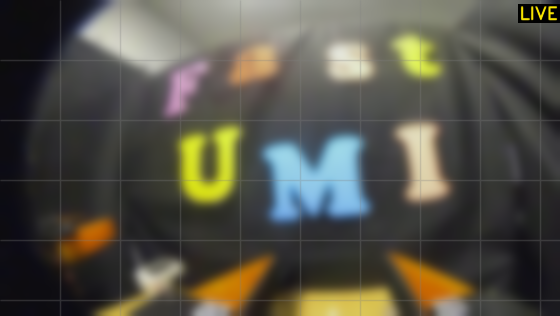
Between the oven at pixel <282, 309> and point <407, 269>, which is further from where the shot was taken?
The oven at pixel <282, 309>
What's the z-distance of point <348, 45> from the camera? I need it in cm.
Around 73.6 cm
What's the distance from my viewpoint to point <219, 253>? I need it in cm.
Around 72.5 cm
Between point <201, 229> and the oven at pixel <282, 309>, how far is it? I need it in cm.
Around 48.8 cm
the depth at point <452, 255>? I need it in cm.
Around 46.4 cm
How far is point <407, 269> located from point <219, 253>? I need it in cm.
Around 79.6 cm
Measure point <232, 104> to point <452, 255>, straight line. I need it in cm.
Around 112.2 cm
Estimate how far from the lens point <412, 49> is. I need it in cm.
Around 65.3 cm
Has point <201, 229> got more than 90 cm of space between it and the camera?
Nope
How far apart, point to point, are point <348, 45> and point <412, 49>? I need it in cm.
Around 29.2 cm
